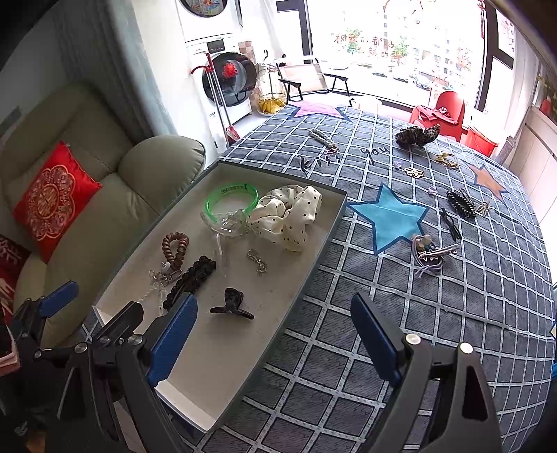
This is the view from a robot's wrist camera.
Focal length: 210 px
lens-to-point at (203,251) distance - 25.6cm
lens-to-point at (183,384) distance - 16.5cm
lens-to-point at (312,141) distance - 38.7cm
